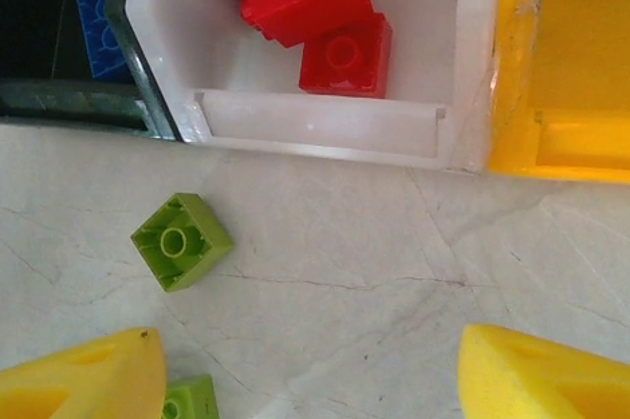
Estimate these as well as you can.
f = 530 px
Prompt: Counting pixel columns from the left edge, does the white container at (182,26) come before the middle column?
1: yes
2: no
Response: 1

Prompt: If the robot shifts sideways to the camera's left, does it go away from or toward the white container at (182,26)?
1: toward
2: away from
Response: 1

